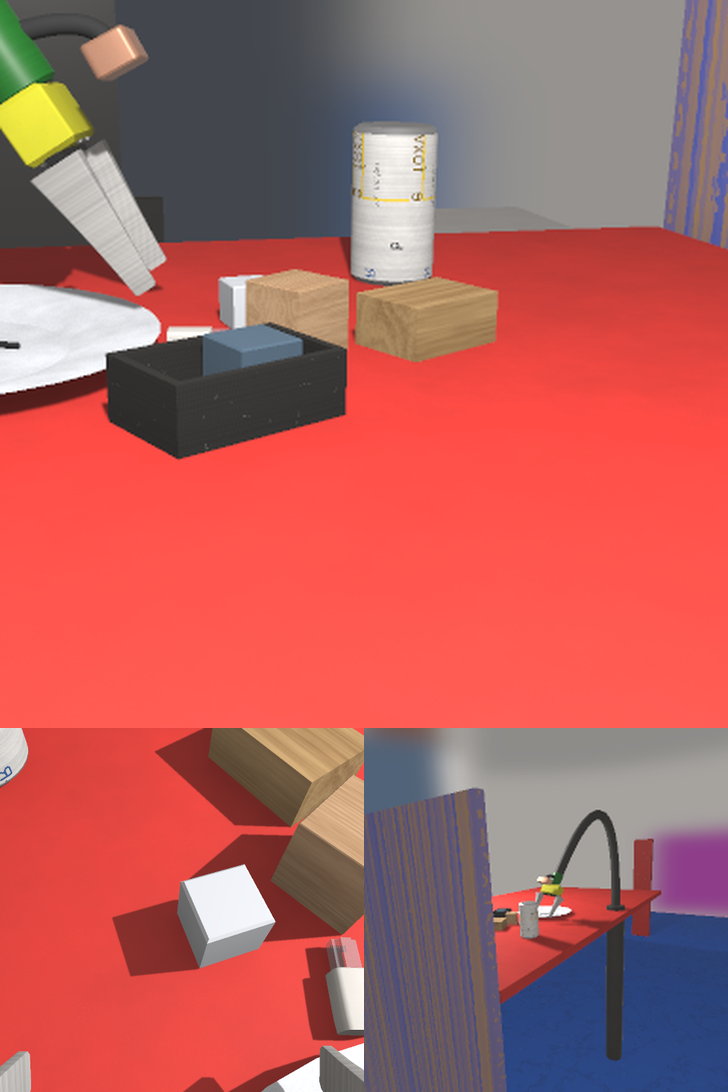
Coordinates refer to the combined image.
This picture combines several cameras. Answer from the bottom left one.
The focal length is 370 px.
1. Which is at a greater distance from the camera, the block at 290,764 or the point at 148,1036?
block at 290,764
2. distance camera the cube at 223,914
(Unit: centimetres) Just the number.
15.0
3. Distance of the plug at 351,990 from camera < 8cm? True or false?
false
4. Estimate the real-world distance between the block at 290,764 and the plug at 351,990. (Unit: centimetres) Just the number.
11.8
